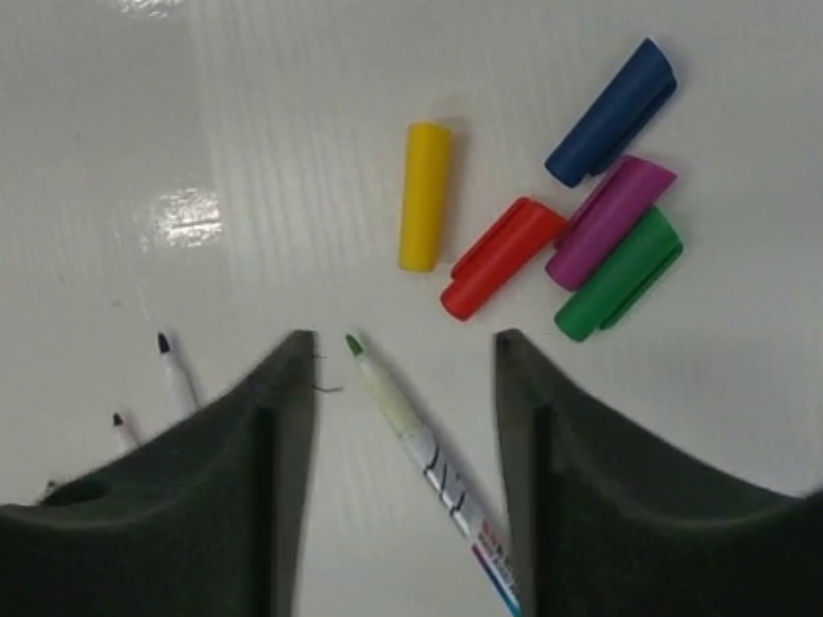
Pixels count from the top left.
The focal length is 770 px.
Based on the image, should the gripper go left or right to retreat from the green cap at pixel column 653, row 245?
Left
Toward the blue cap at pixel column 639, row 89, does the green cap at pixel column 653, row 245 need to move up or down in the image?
Up
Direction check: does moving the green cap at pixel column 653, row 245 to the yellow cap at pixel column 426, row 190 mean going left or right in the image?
Left
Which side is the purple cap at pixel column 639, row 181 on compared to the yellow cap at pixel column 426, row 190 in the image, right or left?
Right
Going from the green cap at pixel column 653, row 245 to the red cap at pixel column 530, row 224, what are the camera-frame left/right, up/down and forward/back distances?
Left 1.2 inches, up 0.2 inches, forward 0.4 inches
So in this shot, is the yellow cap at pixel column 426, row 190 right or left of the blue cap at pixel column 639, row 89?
Left
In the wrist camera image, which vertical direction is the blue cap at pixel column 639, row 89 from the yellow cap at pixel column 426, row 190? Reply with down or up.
Up
